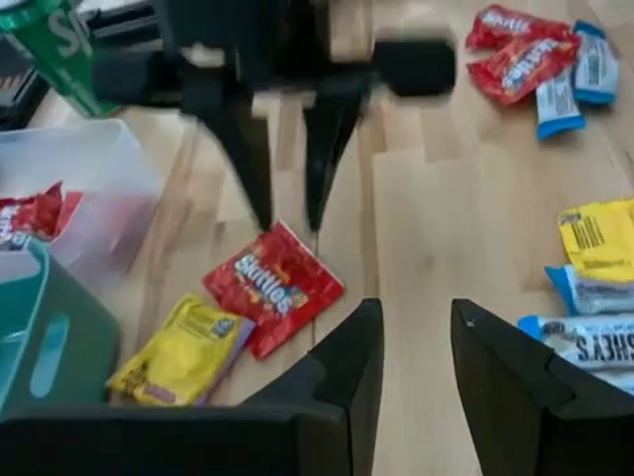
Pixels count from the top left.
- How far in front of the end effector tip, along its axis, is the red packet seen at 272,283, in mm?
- Roughly 169mm.
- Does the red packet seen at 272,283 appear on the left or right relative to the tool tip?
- Left!
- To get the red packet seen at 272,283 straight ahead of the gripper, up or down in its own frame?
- Down.
